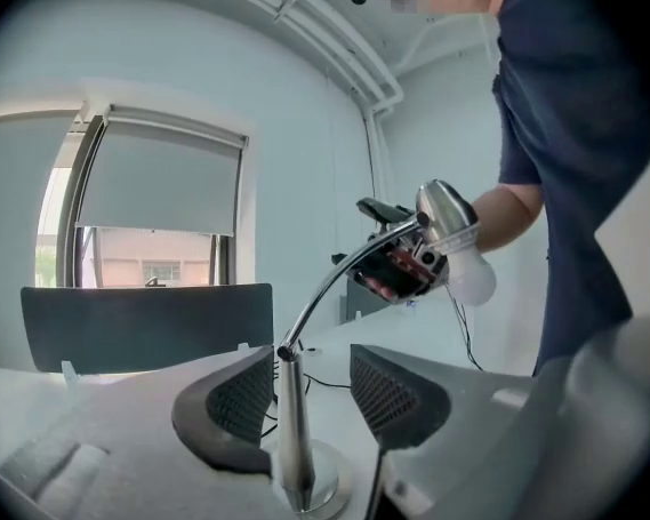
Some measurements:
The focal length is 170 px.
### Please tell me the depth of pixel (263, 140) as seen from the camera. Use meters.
0.717 m.

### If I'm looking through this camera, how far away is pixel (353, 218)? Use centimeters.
121.3 cm.

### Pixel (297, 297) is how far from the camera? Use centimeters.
80.6 cm.

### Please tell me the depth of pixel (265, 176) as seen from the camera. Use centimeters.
72.0 cm.

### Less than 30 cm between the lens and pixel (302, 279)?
Nope.

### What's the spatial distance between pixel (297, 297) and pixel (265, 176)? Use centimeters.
58.8 cm.

